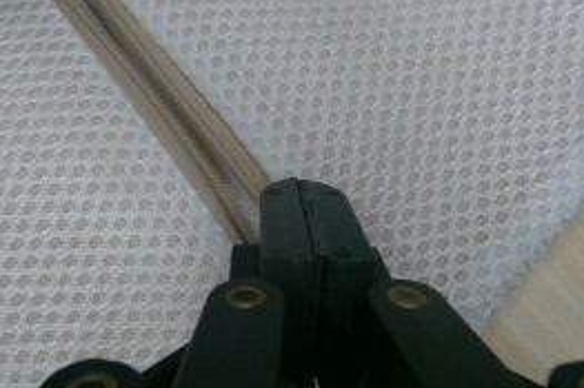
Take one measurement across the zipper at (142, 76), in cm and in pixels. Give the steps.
Physical size ≈ 1.5 cm
Edge pixels: (124, 91), (169, 55)
Apparent size = √((169 - 124)² + (91 - 55)²) = 58 px
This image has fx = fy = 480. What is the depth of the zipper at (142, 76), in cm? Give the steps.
Depth = focal length · physical size / apparent size = 480 · 1.5 / 58 = 12.4 cm
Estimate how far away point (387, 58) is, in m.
0.123
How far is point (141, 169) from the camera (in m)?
0.118
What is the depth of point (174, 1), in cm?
12.8
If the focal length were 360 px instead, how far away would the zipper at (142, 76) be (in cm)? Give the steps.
Depth = focal length · physical size / apparent size = 360 · 1.5 / 58 = 9.3 cm
